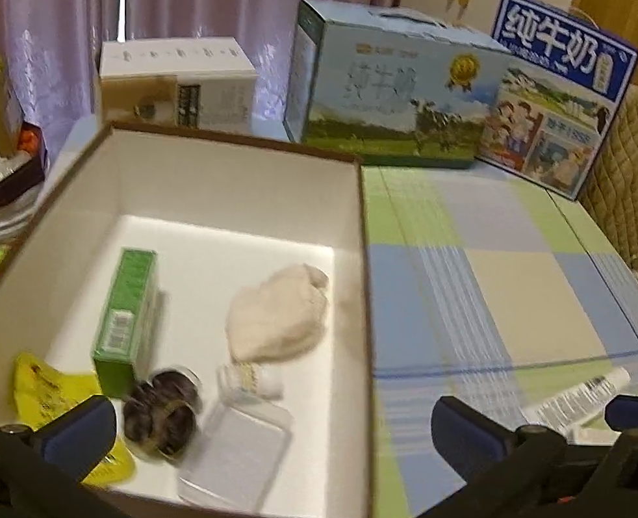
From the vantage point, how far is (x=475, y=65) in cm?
56.8

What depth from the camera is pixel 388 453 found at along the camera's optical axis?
1.115 ft

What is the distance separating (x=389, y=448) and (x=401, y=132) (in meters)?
0.414

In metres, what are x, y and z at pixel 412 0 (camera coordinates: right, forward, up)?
(0.277, 1.211, 0.726)

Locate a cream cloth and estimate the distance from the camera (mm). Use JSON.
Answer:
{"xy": [282, 316], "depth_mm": 363}

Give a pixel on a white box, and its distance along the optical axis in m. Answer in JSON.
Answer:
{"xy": [176, 82], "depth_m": 0.478}

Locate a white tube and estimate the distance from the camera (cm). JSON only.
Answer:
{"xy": [578, 399], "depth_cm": 39.7}

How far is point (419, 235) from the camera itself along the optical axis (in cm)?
54.9

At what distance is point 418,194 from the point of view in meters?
0.617

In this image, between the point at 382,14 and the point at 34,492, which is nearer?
the point at 34,492

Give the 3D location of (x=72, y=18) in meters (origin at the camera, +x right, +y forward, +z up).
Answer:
(-0.720, 1.187, 0.738)

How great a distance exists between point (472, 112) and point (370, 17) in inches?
7.51

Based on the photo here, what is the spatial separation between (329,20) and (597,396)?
47.6cm

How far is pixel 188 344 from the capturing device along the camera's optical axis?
379 millimetres

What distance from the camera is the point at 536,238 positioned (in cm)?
59.8

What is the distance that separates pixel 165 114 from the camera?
0.500 metres

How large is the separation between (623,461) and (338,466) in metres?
0.241

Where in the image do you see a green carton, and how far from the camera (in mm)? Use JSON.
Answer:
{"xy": [127, 311], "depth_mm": 322}

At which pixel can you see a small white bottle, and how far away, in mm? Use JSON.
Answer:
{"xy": [251, 381], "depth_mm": 338}

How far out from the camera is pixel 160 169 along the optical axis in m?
0.442

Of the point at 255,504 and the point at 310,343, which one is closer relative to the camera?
the point at 255,504

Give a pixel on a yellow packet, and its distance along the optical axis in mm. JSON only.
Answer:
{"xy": [47, 391], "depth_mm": 295}

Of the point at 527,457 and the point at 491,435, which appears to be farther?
the point at 491,435
